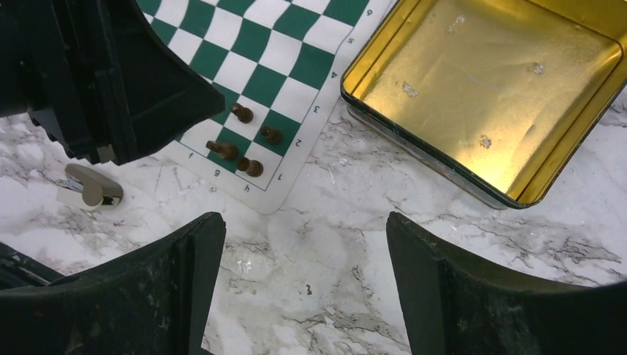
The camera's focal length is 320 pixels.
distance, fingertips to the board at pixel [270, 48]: 24 cm.
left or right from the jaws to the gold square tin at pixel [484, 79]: Right.
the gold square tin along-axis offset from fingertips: 16 cm.
